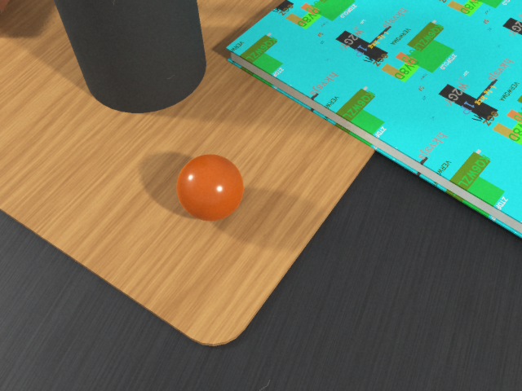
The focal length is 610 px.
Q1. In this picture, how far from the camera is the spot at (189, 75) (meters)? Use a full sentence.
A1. The range from the camera to the spot at (189, 75) is 0.326 meters.

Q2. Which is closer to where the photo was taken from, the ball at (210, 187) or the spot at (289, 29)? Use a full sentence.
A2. Between the ball at (210, 187) and the spot at (289, 29), the one closer to the camera is the ball at (210, 187).

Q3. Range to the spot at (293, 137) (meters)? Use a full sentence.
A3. The z-distance from the camera to the spot at (293, 137) is 0.316 meters.

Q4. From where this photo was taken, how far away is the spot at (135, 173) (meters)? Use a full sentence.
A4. The depth of the spot at (135, 173) is 0.307 meters.

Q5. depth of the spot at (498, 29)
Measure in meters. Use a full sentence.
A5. Along the camera's viewing axis, the spot at (498, 29) is 0.340 meters out.

